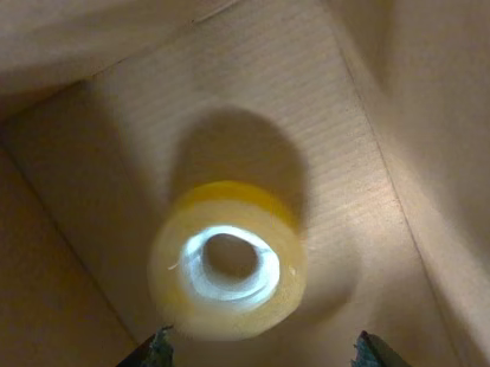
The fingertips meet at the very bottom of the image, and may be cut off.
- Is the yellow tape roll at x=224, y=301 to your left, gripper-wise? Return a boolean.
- True
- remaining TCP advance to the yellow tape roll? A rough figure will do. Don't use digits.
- Five centimetres.
